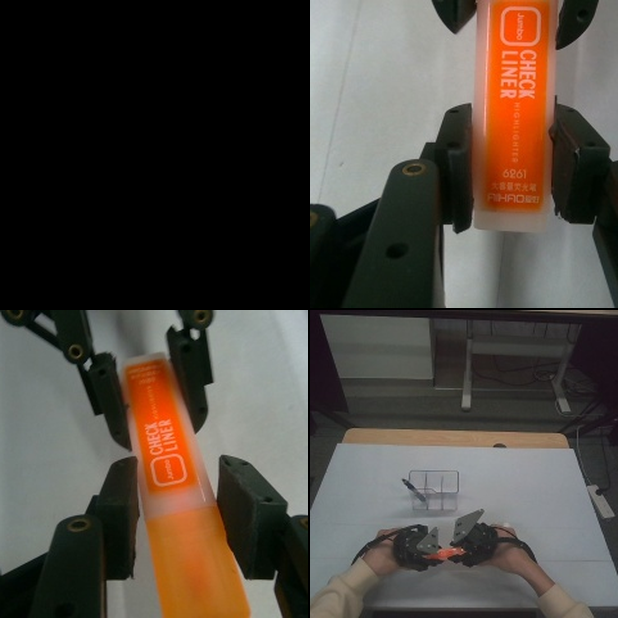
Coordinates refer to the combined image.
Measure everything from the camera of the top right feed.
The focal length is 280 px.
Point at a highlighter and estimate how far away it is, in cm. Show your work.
Position in the image: (515, 128)
Opposite edges: (472, 114), (553, 116)
Apparent size = sqrt((553 - 472)^2 + (116 - 114)^2) = 81 px
Real size ≈ 2.3 cm
Distance from the camera = focal length * real size / apparent size = 280 * 2.3 / 81 = 8.0 cm
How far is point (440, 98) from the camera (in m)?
0.14
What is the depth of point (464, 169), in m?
0.07
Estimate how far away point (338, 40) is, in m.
0.15
